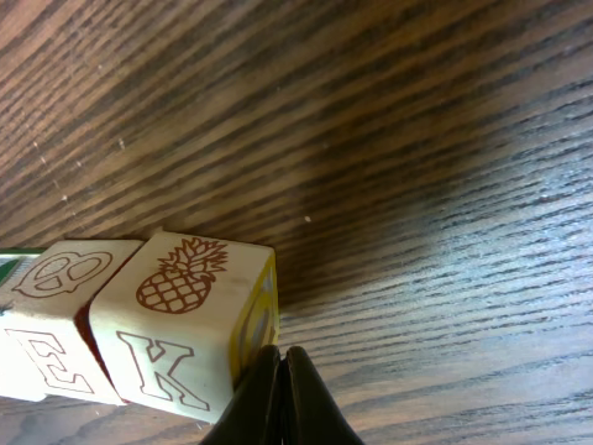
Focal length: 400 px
Estimate how far from the lens the surface at x=426, y=355 is.
That's 10.1 cm.
Estimate how far from the lens the surface at x=550, y=411 is.
That's 10.0 cm.
Estimate how far from the lens the surface at x=395, y=92 is.
That's 7.0 cm.
Estimate how far from the lens the surface at x=16, y=176 is.
That's 10.4 cm.
Estimate how far from the lens the surface at x=176, y=208 is.
That's 9.6 cm.
